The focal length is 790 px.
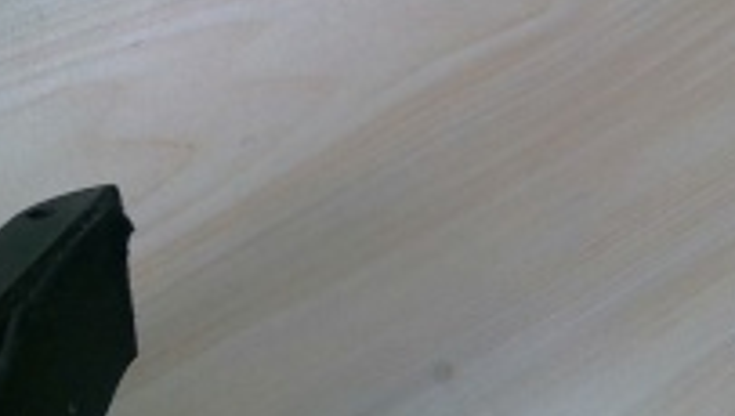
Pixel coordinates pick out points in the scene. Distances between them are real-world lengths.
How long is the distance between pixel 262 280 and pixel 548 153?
3.67 inches

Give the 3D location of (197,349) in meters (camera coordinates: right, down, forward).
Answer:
(-0.043, 0.036, 0.200)

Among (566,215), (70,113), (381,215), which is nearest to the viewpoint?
(70,113)

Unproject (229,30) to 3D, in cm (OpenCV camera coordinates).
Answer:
(-3.5, -4.5, 19.9)

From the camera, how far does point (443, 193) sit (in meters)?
0.223

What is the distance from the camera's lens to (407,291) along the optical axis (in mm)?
221

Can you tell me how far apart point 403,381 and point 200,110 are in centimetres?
9.3

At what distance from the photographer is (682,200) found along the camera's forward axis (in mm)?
252

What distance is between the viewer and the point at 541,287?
9.26 inches

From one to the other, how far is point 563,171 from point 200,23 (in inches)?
4.49

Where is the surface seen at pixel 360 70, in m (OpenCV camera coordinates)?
(-0.002, -0.038, 0.213)

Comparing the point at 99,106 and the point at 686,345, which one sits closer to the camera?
the point at 99,106

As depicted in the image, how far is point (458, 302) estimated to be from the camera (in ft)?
0.742

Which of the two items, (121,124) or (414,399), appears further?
(414,399)

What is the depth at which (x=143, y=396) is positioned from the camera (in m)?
0.196

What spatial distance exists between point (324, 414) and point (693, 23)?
0.550 feet

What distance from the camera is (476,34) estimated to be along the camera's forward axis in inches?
8.85

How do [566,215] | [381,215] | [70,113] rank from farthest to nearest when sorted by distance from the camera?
[566,215] > [381,215] > [70,113]

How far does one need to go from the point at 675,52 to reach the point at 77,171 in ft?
0.600

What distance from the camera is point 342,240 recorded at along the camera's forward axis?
8.38 inches

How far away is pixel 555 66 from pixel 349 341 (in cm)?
10.1

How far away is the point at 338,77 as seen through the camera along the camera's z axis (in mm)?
210

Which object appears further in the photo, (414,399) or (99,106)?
(414,399)
